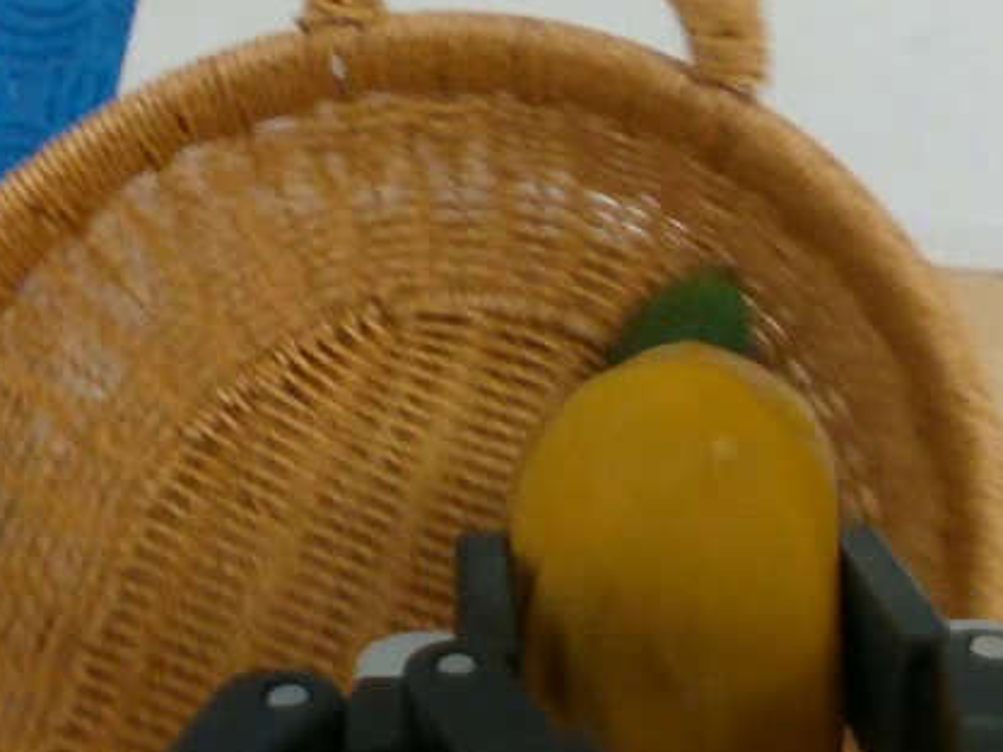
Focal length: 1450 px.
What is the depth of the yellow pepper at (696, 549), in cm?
17.8
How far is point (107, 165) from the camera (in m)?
0.359
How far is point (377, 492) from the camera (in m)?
0.385
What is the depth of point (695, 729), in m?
0.171
